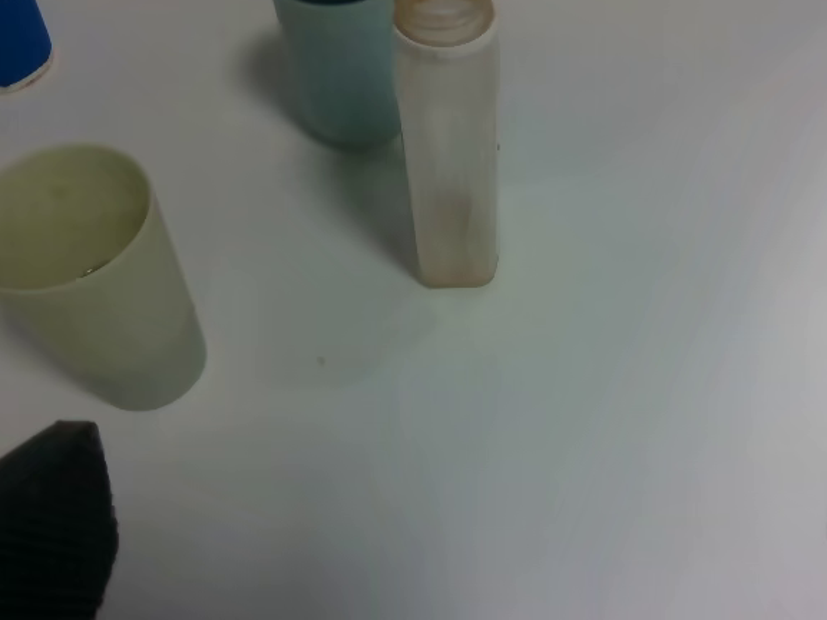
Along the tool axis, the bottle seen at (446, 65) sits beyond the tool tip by 216 mm.
